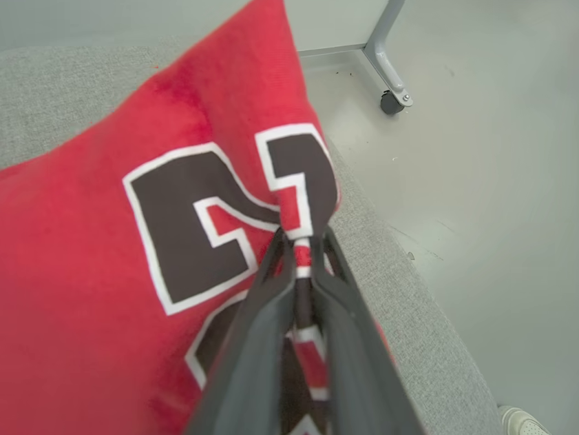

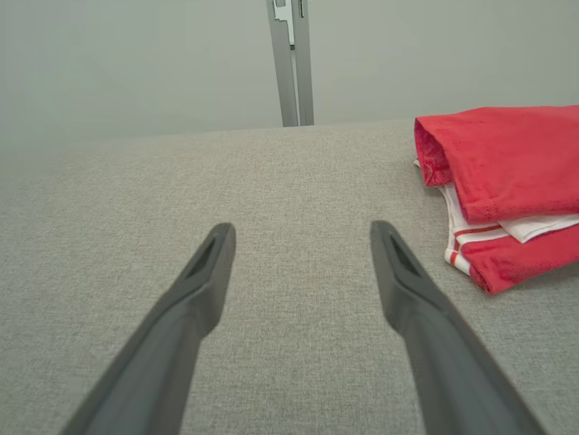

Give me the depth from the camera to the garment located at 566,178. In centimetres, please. 22.2 cm.
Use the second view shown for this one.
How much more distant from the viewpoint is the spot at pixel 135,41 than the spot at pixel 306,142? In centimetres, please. 27.7 cm.
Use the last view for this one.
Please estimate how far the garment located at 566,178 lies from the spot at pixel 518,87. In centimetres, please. 60.9 cm.
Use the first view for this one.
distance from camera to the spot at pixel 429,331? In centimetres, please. 24.8 cm.
